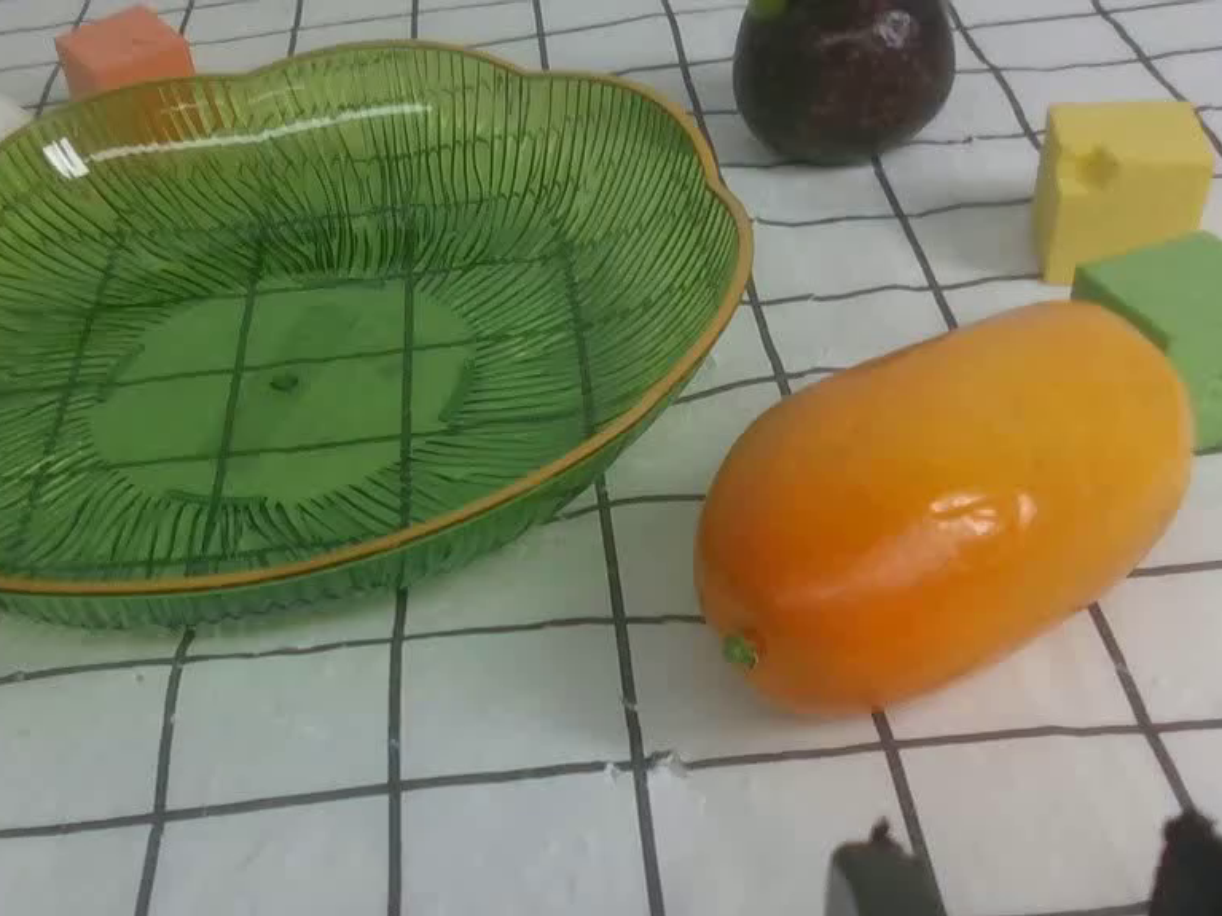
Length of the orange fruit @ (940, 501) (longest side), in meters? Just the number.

0.104

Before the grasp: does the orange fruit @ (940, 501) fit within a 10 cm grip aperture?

yes

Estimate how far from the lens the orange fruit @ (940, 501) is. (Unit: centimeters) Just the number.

24.9

